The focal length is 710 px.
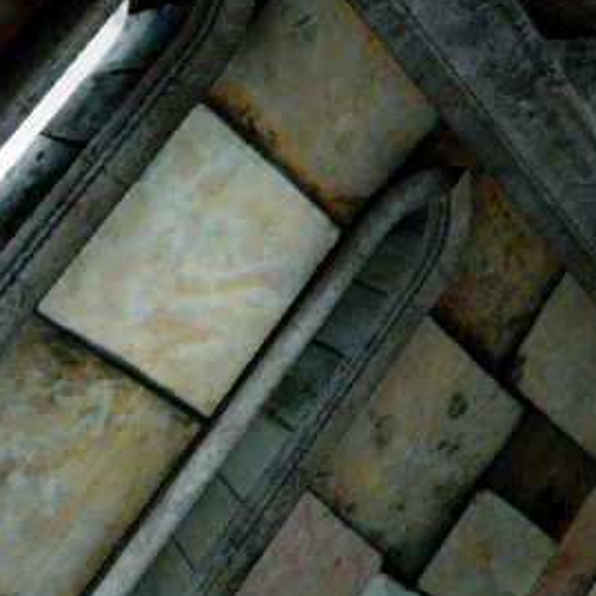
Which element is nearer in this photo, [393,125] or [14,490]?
[14,490]

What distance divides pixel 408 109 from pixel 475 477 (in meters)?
1.28

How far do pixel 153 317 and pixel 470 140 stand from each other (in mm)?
1081

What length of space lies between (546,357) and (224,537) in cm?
127

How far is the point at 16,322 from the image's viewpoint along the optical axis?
1535 mm

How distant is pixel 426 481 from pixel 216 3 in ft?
5.32

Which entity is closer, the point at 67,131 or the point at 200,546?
the point at 67,131

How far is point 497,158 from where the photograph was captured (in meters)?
2.18

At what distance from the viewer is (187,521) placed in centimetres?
215

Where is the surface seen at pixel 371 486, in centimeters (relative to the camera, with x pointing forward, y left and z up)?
(227, -22, -57)

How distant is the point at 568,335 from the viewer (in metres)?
2.57

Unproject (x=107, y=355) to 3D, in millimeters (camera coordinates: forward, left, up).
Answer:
(1711, 464, -132)

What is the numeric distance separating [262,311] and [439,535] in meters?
1.11

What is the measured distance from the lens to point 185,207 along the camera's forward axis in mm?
1711

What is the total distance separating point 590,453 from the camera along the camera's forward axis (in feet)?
9.22

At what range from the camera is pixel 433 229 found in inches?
83.8

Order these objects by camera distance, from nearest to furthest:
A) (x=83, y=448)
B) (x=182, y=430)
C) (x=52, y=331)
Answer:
(x=52, y=331) < (x=83, y=448) < (x=182, y=430)

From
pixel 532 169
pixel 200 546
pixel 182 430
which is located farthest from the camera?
pixel 532 169

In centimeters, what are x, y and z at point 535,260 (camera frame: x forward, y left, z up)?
(239, -78, 14)

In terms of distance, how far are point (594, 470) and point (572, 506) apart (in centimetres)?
16

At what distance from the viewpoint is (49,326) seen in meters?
1.62

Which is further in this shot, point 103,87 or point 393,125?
point 393,125

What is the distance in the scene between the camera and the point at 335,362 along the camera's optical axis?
210 centimetres
